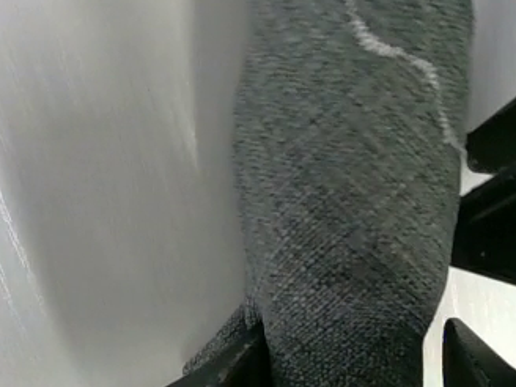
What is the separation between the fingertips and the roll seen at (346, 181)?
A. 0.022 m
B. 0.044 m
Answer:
B
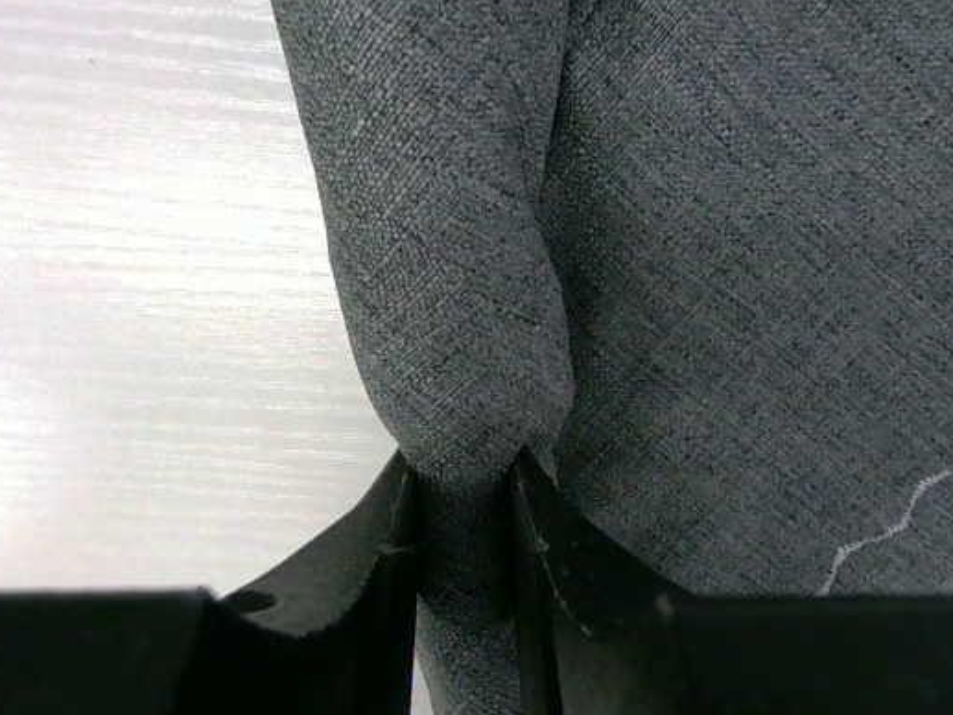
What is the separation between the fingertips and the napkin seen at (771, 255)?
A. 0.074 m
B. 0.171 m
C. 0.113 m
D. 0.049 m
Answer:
A
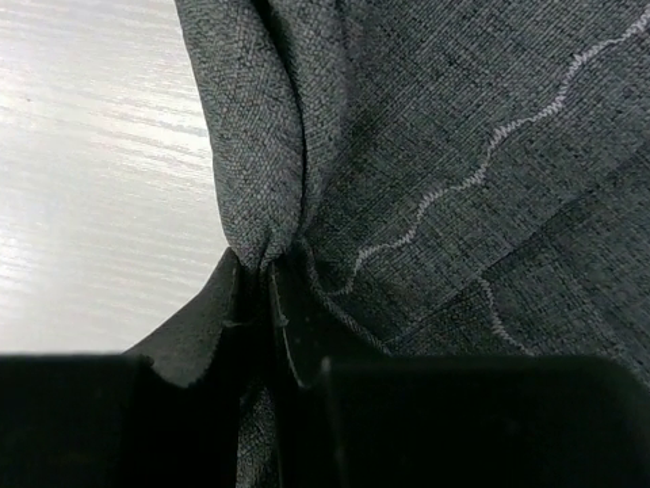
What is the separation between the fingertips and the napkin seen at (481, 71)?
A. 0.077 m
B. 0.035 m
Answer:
A
